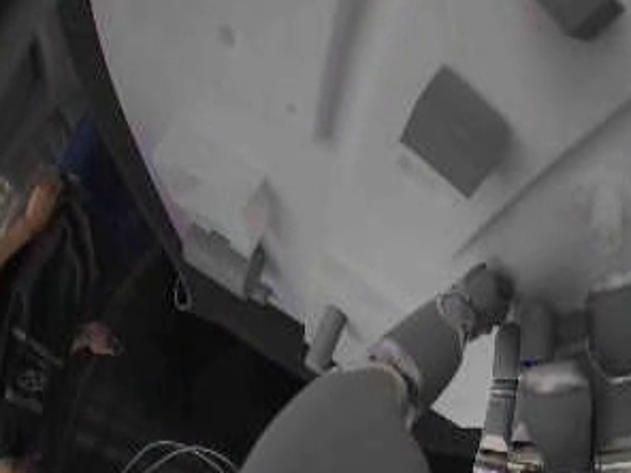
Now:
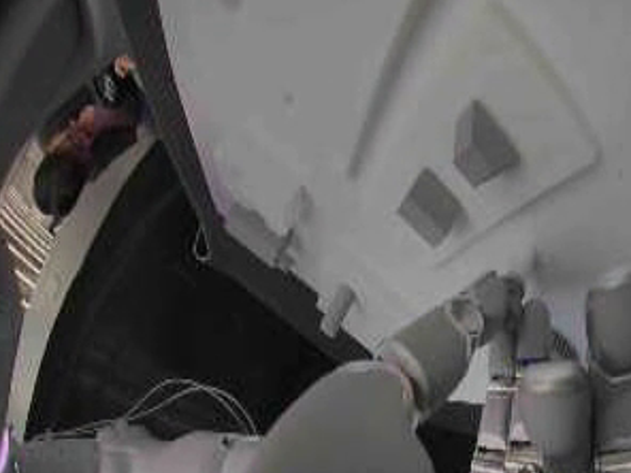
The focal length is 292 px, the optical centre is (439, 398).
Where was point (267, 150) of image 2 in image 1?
[217, 139]
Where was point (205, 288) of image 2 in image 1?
[189, 338]
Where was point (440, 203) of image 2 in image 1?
[472, 120]
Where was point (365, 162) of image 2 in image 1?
[343, 109]
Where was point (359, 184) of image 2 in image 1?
[336, 149]
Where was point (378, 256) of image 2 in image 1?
[371, 259]
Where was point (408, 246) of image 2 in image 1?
[413, 231]
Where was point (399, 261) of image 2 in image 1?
[401, 258]
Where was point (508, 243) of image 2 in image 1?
[569, 199]
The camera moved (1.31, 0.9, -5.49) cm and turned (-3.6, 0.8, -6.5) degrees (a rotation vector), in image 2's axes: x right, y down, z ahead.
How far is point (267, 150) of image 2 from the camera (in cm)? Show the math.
Same point in image 1: (217, 139)
Lens distortion: too large to triangulate
Depth by eye ≈ 14.2 cm
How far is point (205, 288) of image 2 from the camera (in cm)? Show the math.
Same point in image 1: (189, 338)
Lens distortion: too large to triangulate
Depth by eye ≈ 48.6 cm
